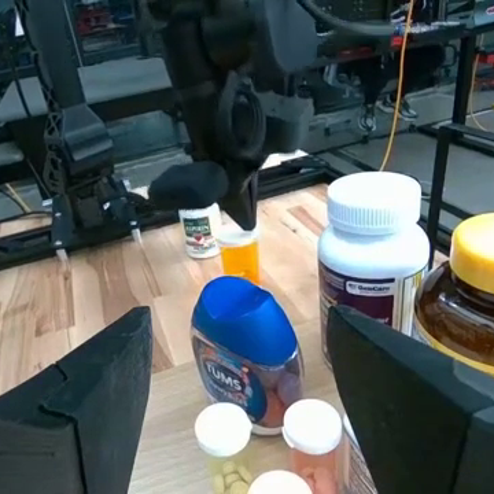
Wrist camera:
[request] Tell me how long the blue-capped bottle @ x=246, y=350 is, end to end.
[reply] 9.3 centimeters, roughly.
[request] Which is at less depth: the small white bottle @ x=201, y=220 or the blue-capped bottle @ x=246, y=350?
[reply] The blue-capped bottle is closest.
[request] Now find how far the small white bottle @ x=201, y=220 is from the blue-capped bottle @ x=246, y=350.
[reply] Straight line: 30.4 centimeters.
